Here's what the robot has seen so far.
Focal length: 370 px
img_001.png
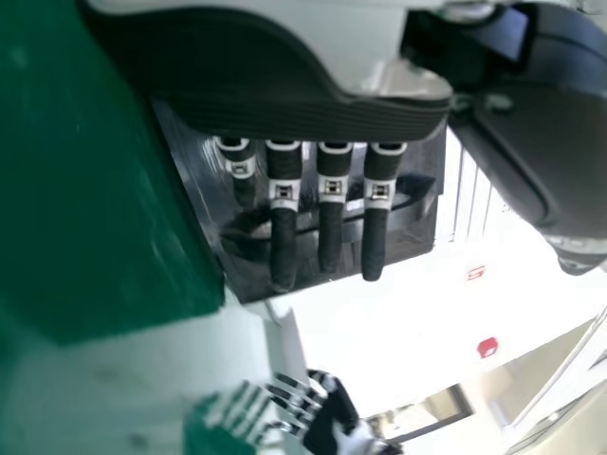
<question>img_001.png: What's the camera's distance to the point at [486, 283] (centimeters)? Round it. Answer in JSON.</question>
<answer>{"value_cm": 126}</answer>
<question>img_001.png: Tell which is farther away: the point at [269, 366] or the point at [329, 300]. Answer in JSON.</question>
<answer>{"value": "point at [329, 300]"}</answer>
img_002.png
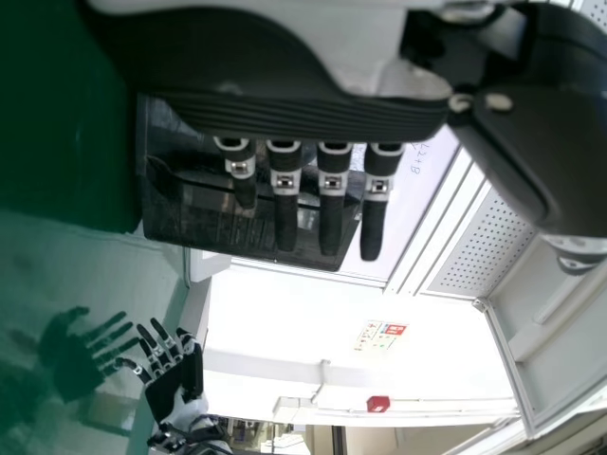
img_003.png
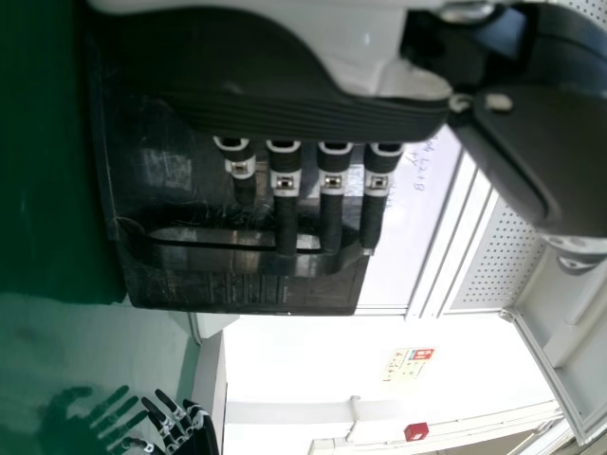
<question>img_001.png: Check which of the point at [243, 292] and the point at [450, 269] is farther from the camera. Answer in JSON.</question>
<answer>{"value": "point at [450, 269]"}</answer>
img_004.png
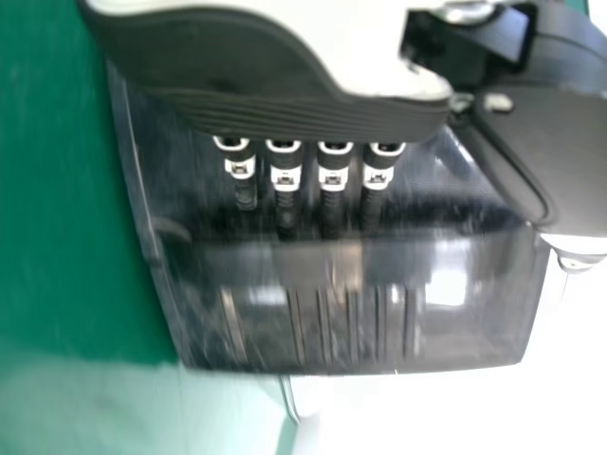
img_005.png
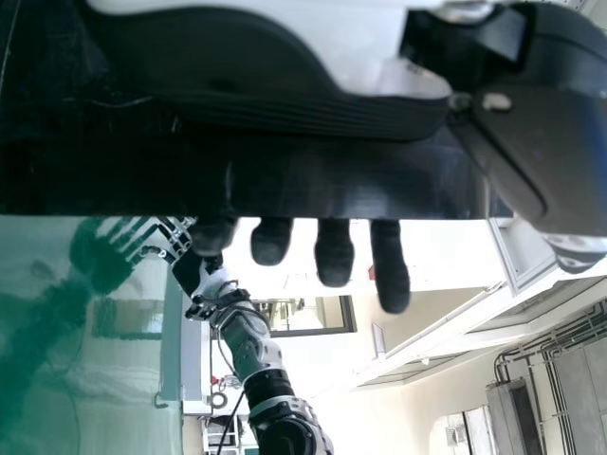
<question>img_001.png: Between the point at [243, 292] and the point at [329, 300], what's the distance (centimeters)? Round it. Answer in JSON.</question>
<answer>{"value_cm": 75}</answer>
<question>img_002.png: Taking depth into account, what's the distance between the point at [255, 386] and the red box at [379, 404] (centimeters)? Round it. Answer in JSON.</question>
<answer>{"value_cm": 52}</answer>
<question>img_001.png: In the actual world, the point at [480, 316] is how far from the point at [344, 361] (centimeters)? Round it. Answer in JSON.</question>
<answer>{"value_cm": 57}</answer>
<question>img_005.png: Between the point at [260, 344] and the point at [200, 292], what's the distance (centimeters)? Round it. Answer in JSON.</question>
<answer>{"value_cm": 13}</answer>
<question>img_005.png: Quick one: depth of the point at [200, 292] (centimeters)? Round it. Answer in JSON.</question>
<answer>{"value_cm": 50}</answer>
